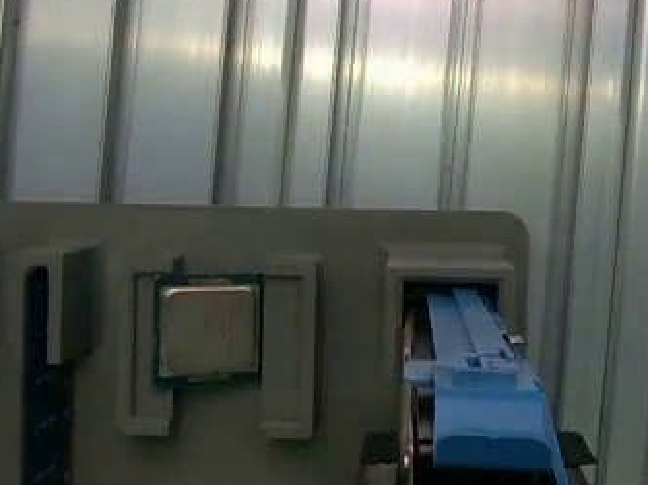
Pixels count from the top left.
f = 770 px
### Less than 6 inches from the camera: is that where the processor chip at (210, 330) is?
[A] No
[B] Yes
A

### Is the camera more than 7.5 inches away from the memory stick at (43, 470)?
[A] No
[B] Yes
B

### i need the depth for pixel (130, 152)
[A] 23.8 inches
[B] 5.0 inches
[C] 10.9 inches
C

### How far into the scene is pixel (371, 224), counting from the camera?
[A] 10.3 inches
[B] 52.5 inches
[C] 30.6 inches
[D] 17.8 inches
A

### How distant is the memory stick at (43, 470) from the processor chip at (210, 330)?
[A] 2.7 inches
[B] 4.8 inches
A

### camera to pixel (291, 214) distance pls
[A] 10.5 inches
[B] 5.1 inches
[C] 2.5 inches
A

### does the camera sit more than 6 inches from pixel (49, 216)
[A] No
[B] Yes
B

